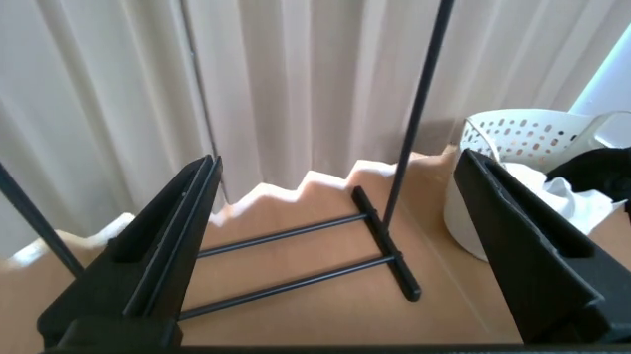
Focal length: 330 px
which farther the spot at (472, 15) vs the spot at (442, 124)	the spot at (442, 124)
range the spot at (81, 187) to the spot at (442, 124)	114.5cm
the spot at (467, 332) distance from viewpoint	80.8cm
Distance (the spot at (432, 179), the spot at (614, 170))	54.9cm
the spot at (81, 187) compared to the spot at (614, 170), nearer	the spot at (614, 170)
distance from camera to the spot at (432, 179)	121.8cm
